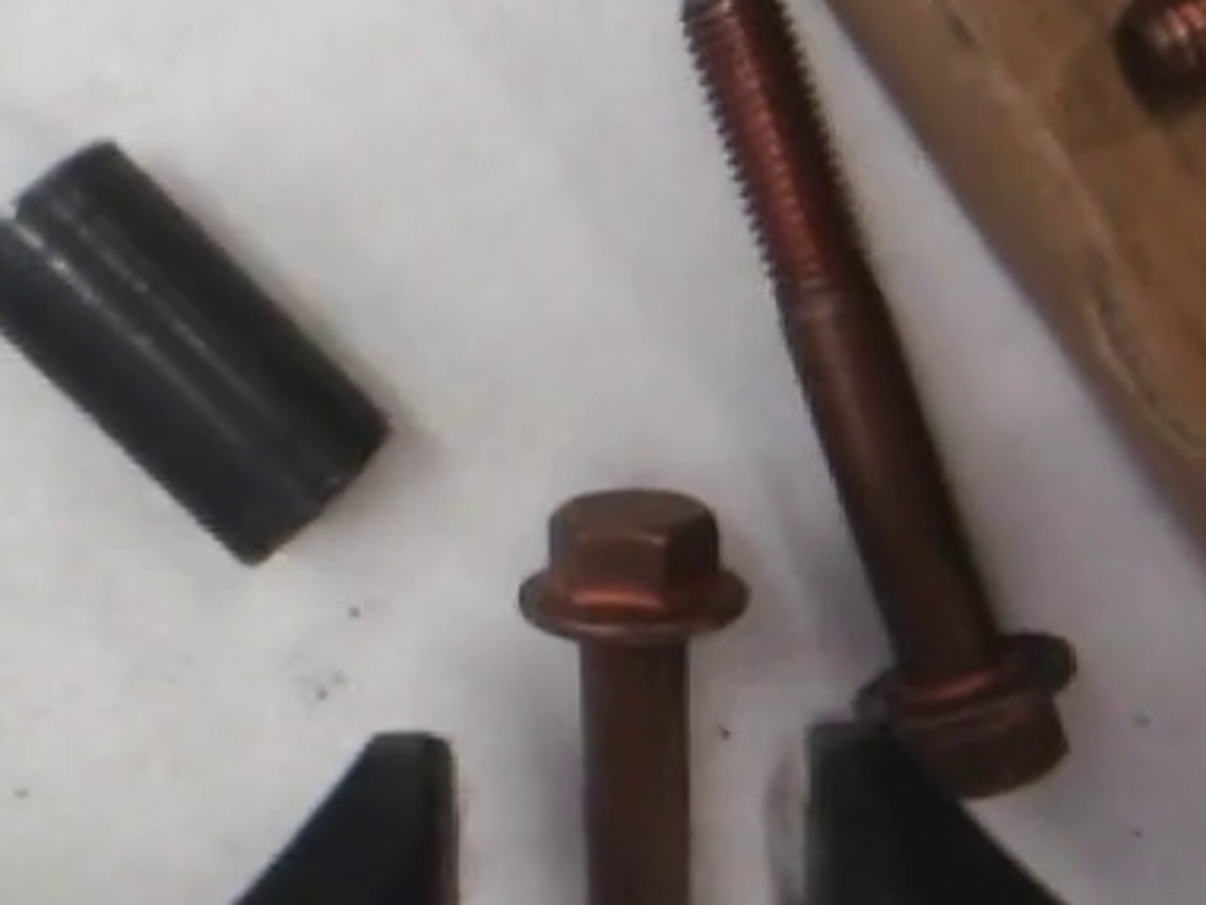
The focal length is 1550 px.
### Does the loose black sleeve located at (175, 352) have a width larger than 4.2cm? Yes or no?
no

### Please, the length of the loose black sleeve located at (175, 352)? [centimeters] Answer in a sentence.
The span of the loose black sleeve located at (175, 352) along its longest direction is 3.4cm.

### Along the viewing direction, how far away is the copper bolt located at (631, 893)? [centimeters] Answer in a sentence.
Measured from the camera, the copper bolt located at (631, 893) is 13.8cm away.

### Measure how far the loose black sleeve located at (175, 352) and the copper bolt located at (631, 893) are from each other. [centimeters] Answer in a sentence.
Going straight from the loose black sleeve located at (175, 352) to the copper bolt located at (631, 893) covers 6.2cm.

